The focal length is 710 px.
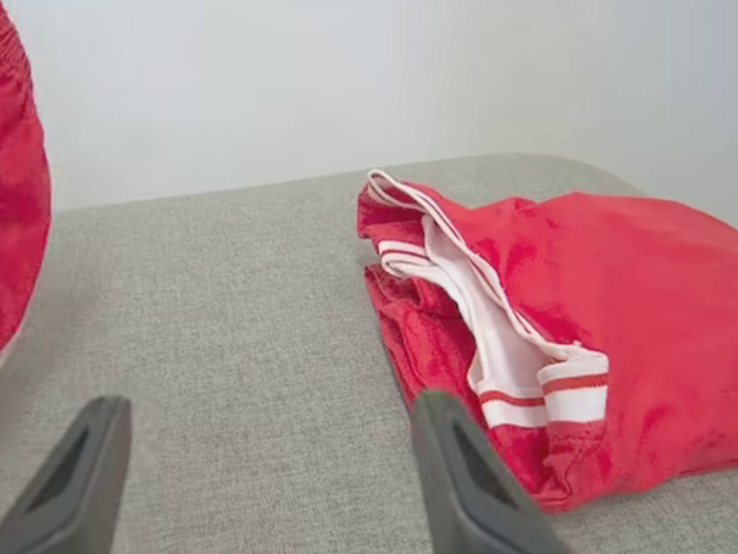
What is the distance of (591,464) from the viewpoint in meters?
0.20

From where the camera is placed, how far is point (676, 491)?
0.765 ft

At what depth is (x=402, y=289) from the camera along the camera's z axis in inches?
11.93

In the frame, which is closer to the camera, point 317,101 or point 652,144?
point 317,101

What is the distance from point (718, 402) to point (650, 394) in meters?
0.02

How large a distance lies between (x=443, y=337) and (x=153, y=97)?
445 mm

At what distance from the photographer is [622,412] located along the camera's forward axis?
0.723 ft

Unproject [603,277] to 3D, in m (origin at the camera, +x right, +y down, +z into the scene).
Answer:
(0.089, 0.001, 0.284)

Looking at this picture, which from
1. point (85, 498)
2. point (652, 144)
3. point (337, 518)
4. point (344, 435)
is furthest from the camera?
point (652, 144)

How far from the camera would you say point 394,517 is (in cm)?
21.8

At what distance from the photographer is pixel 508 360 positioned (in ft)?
0.79

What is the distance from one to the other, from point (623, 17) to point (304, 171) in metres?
0.32

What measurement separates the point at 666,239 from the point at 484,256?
86 mm

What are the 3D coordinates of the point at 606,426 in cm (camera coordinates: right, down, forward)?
(6.7, 4.3, 20.5)

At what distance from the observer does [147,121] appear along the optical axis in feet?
2.06

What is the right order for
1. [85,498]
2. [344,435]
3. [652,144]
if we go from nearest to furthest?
[85,498], [344,435], [652,144]

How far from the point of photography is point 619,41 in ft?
2.37

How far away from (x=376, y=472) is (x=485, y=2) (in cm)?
54.0

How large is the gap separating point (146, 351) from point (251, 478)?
8.7cm

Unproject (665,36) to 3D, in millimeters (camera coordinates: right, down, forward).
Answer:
(274, -220, 734)

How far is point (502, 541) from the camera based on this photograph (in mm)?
80

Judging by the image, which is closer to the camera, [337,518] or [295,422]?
[337,518]

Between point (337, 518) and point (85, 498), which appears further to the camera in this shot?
point (337, 518)
